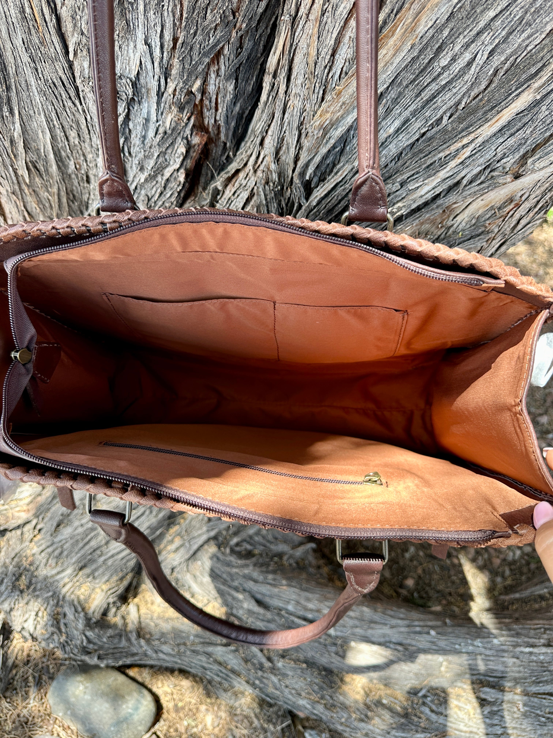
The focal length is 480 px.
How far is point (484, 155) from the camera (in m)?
0.378
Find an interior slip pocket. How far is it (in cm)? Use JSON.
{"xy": [263, 329], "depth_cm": 38.1}
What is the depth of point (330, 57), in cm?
34.3
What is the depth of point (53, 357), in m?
0.364
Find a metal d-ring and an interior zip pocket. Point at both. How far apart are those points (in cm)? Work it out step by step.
Metal d-ring: at (387, 220), depth ≈ 32.4 cm
Interior zip pocket: at (242, 465), depth ≈ 32.3 cm
Offset across the image ≈ 19.3 cm
Depth offset = 32.4 - 32.3 = 0.1 cm
Straight-line distance = √(offset across the image² + depth offset²) = √(19.3² + 0.1²) = 19.3 cm
